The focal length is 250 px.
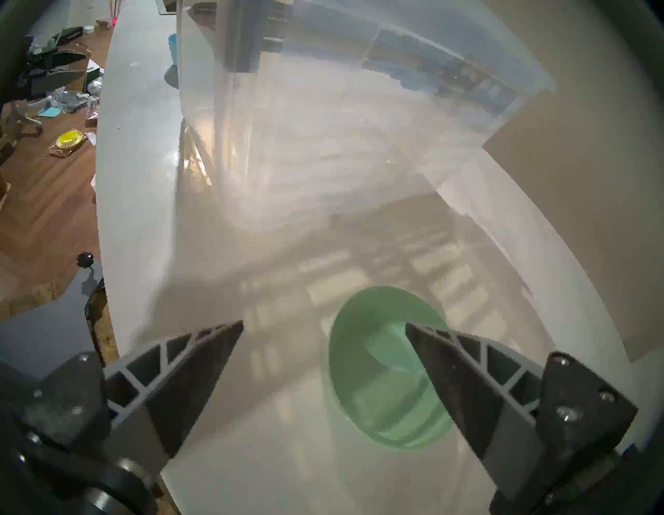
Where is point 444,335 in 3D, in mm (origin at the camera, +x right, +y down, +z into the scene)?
(43, 30, 89)

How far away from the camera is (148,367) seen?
7.0 centimetres

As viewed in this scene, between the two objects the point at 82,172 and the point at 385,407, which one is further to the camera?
the point at 82,172

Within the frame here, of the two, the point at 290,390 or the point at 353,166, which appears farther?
the point at 353,166

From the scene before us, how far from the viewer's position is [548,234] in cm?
54.7

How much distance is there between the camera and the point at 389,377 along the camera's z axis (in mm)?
214

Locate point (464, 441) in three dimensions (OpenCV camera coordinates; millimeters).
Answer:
(128, 175, 206)

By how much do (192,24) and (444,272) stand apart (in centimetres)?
37.6

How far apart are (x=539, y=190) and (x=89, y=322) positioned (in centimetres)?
150.5

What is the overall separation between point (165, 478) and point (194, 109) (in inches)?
12.78

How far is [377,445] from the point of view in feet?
0.599

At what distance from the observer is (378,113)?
0.580ft

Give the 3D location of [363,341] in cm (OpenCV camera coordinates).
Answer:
(3.2, 7.8, 22.2)

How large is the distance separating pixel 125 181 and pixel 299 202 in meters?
0.179

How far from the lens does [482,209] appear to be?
458 mm

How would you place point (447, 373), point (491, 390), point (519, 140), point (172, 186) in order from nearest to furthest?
point (491, 390) → point (447, 373) → point (172, 186) → point (519, 140)

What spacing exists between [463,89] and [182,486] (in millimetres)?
363

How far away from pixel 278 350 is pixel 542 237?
2.068ft

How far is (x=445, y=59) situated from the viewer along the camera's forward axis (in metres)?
0.152

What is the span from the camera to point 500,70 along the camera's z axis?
0.185m

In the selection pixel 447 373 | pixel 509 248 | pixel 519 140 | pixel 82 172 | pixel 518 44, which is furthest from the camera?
pixel 82 172

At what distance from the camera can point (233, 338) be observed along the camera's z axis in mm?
104

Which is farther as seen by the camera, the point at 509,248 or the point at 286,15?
the point at 509,248
